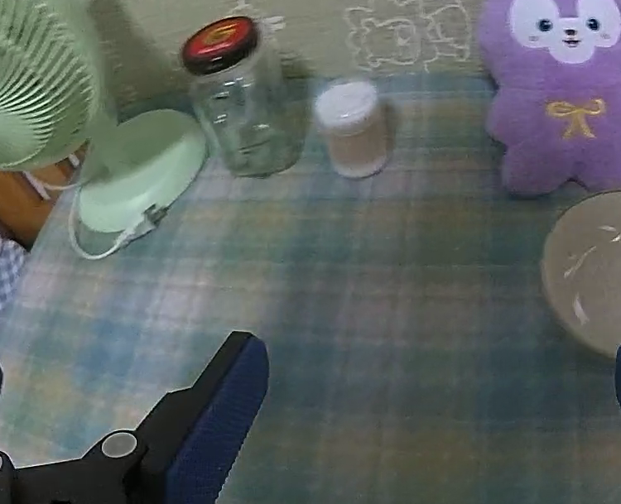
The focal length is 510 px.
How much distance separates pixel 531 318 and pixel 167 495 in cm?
31.4

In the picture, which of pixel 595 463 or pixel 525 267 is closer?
pixel 595 463

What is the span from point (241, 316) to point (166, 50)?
1.123ft

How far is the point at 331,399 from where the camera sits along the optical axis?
1.139ft

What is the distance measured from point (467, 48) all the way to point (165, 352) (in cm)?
40.1

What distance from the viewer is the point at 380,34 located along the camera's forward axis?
0.477 m

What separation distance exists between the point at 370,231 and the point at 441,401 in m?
0.157

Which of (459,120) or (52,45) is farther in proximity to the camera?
(459,120)

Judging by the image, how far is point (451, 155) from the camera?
0.442 m

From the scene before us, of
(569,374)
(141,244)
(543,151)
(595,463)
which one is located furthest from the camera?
(141,244)

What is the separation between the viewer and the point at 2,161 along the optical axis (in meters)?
0.392

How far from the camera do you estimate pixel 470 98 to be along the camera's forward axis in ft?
1.536

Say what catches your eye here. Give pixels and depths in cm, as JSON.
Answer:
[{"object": "purple plush rabbit", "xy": [565, 68], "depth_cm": 32.5}]

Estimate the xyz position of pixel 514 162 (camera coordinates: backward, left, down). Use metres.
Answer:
(-0.379, -0.161, -0.071)

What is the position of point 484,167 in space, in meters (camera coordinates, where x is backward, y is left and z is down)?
(-0.423, -0.151, -0.074)

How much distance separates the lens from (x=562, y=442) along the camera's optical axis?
0.916ft

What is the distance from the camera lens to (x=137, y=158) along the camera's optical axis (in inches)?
21.02

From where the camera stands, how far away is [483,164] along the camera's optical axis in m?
0.426
